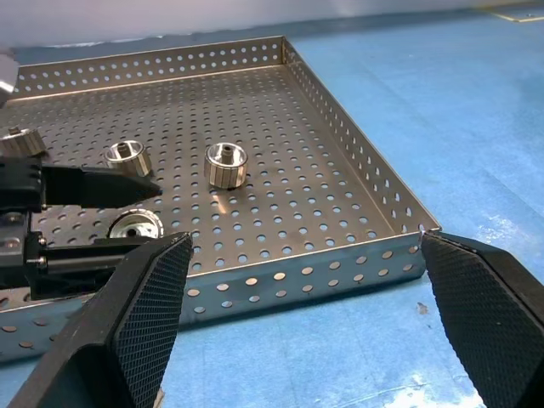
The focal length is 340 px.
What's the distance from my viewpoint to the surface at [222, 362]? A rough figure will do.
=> 7 inches, roughly.
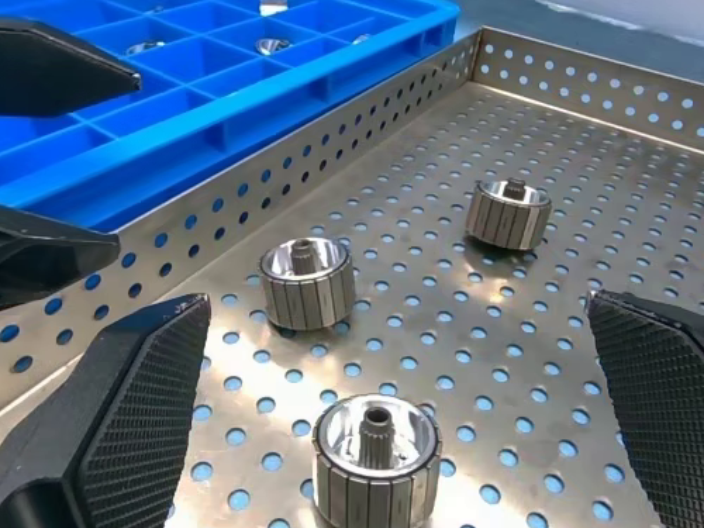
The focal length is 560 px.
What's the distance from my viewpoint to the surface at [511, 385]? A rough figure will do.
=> 9 inches, roughly.
